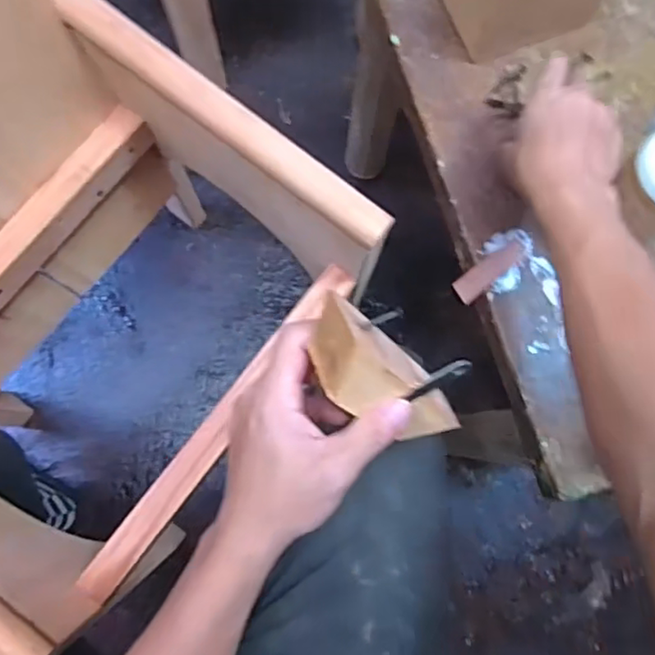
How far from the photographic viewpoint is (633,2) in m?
0.643

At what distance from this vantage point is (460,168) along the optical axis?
0.595 metres

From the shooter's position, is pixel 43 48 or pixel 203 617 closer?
pixel 203 617

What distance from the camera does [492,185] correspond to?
23.64 inches

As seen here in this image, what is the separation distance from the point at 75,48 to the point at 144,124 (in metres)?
0.116

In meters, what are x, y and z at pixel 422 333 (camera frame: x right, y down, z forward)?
(0.173, 0.009, 1.121)

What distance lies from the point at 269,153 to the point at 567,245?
0.271 m

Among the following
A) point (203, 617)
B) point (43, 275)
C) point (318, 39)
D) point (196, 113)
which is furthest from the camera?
point (318, 39)

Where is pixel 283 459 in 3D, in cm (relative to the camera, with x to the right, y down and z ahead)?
(-2.3, 7.2, 34.5)

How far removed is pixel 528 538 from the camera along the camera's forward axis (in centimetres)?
104.7

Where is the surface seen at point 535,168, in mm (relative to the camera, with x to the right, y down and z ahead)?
(152, -116, 443)

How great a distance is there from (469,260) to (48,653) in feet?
1.563

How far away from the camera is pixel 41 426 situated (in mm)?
1067

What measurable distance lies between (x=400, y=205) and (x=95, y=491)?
726 mm

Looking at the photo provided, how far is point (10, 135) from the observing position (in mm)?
589

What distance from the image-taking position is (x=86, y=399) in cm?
107.1

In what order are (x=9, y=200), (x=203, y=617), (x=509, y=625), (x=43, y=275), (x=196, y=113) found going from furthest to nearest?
(x=509, y=625) > (x=43, y=275) > (x=9, y=200) > (x=196, y=113) > (x=203, y=617)

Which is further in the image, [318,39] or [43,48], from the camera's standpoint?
[318,39]

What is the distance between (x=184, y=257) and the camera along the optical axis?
1112 mm

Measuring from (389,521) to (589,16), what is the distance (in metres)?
0.522

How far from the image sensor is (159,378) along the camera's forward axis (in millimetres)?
1088

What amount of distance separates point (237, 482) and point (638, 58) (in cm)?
58.7

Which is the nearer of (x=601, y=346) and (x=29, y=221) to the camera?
(x=601, y=346)
